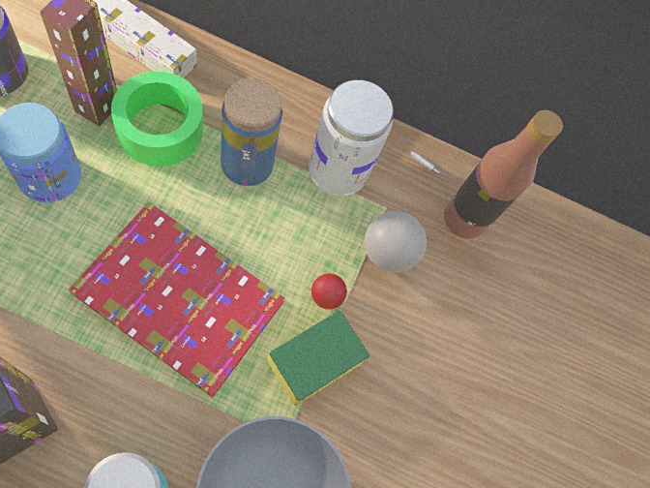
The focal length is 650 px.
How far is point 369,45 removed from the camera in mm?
1172

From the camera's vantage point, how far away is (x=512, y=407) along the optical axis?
779 mm

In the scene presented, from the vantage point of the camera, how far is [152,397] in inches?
28.26

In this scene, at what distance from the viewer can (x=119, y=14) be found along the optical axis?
2.811ft

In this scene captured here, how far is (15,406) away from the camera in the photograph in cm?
54.6

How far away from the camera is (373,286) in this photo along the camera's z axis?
0.81 metres

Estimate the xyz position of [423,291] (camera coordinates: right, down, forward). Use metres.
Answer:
(0.122, 0.060, 0.816)

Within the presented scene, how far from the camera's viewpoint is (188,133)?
79.1 cm

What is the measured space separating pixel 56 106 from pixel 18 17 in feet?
0.49

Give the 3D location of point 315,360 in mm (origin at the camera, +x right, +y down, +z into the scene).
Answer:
(-10, 129, 720)

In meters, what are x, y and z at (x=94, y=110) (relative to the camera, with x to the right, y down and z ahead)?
(-0.283, -0.163, 0.795)

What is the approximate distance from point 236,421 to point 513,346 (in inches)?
13.69

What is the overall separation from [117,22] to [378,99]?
1.235 feet

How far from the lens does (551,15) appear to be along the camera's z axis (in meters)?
0.96

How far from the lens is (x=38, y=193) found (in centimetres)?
75.0

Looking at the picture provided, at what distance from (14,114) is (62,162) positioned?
0.07 m
